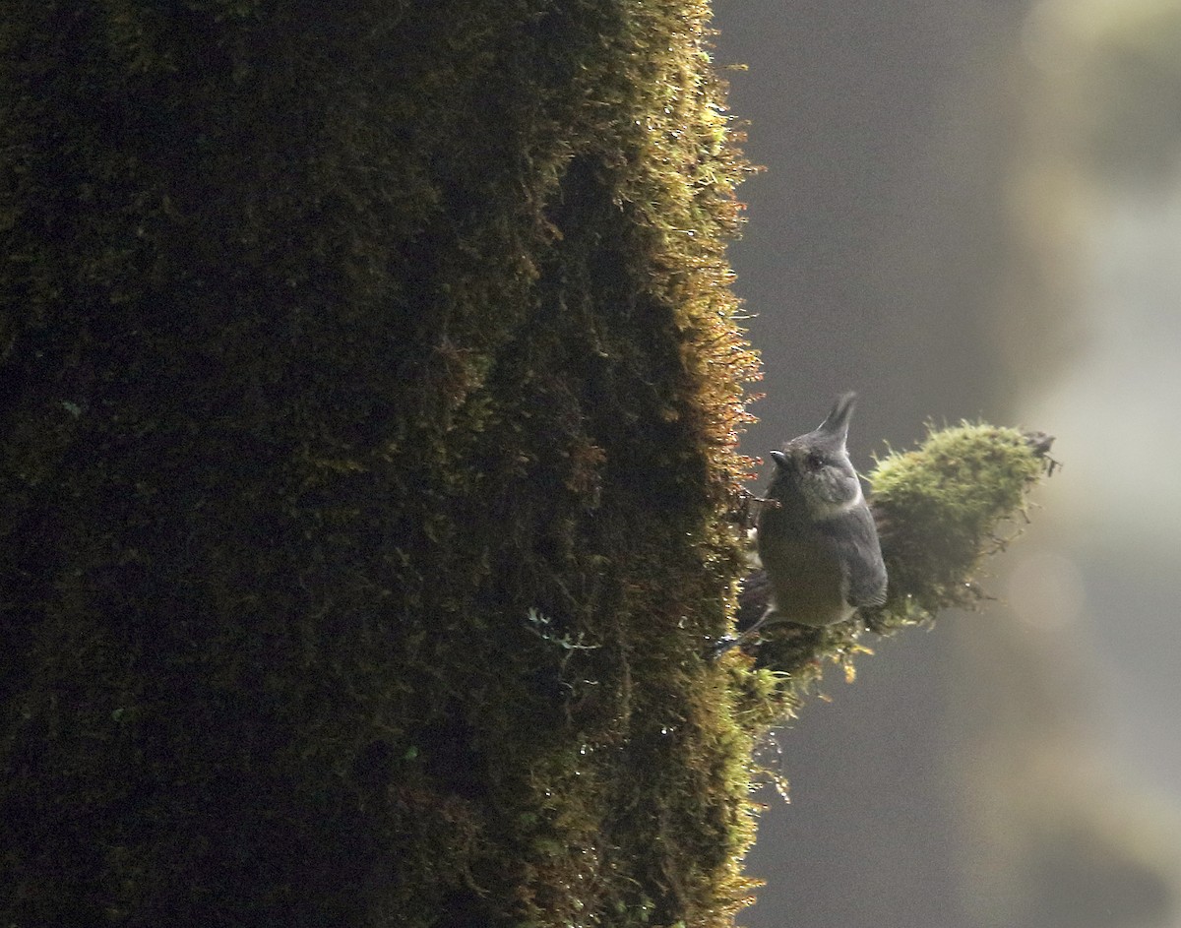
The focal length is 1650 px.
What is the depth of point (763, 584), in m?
0.600
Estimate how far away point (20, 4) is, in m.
0.423
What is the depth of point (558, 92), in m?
0.439
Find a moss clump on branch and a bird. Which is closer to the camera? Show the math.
Moss clump on branch: pixel (916, 548), depth ≈ 66.7 cm
Bird: pixel (816, 532), depth ≈ 59.0 cm
Depths: 59.0 < 66.7
Closer to the camera: bird
